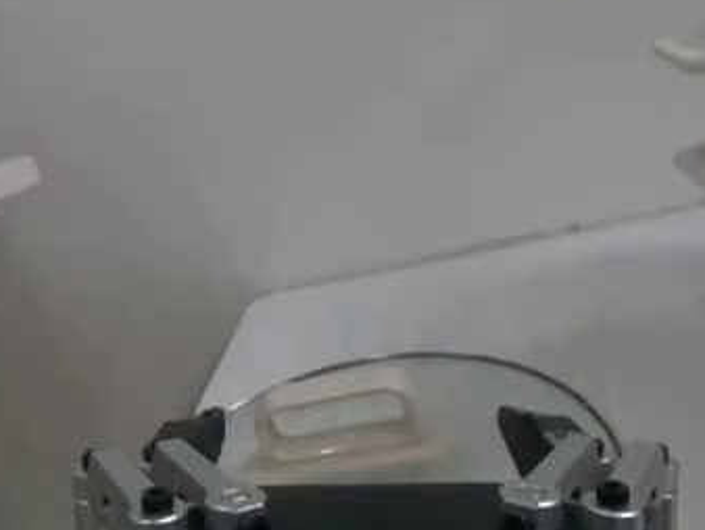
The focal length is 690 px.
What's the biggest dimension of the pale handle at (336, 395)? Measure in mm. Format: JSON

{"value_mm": 86}

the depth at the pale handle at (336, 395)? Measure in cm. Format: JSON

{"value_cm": 35.8}

